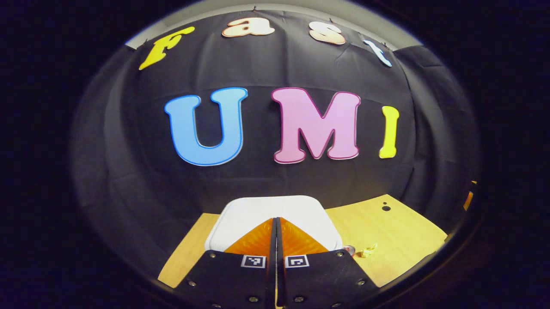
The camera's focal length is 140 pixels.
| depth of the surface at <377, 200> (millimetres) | 619 |
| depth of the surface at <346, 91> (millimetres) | 435 |
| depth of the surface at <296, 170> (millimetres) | 529 |
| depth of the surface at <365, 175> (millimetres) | 565 |
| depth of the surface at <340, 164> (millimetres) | 532 |
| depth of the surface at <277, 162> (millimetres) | 510 |
